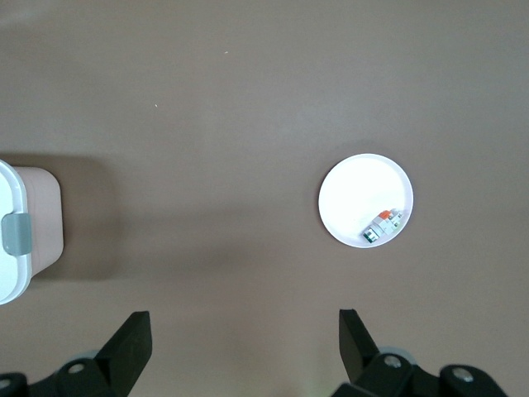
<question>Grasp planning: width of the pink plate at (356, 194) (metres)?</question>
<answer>Approximately 0.187 m.</answer>
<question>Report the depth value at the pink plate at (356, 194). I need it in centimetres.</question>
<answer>Approximately 63.2 cm.</answer>
